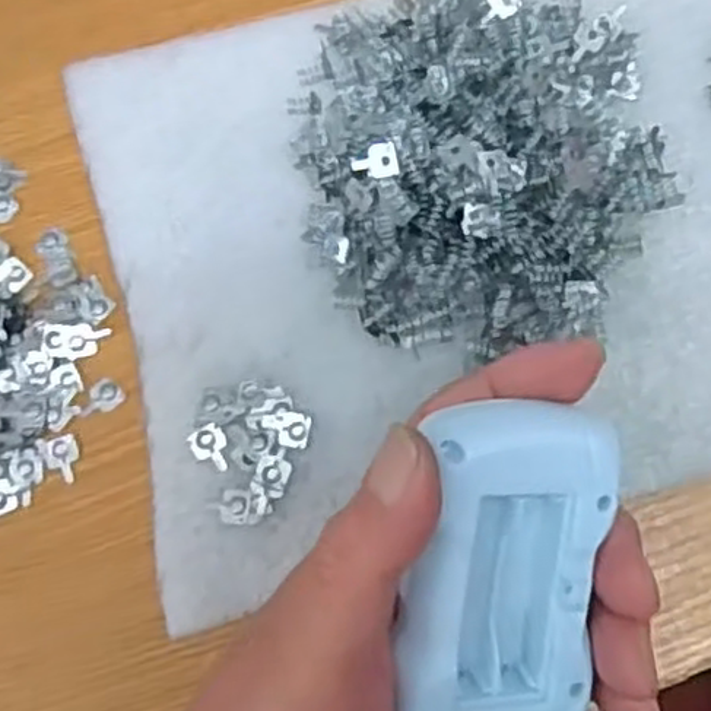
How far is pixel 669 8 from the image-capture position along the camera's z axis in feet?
1.01

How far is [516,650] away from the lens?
0.813 feet

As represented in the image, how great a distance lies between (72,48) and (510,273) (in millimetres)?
177

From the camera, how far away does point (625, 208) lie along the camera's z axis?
29.2cm

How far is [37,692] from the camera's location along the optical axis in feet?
0.99

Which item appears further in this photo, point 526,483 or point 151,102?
point 151,102

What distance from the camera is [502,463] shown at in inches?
8.70

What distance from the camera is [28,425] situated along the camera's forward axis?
1.021ft

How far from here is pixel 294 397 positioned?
0.30 meters

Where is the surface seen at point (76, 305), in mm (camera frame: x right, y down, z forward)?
(-89, -17, 318)

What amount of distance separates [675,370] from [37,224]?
0.21 m

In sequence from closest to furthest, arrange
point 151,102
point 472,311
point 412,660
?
point 412,660 < point 472,311 < point 151,102

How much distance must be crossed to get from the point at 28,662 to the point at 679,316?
22.1cm

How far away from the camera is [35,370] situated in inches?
12.35

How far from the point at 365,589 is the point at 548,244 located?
0.402 feet

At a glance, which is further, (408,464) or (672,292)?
(672,292)

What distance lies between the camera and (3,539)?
30.7cm

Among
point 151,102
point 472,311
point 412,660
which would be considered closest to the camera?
point 412,660

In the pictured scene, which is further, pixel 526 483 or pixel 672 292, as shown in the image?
pixel 672 292

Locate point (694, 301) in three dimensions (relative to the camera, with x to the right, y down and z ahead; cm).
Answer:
(10.7, -1.7, 29.3)

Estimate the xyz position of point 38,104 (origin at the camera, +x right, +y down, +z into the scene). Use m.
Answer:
(-0.109, -0.088, 0.335)

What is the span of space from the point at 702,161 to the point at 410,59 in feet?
0.33
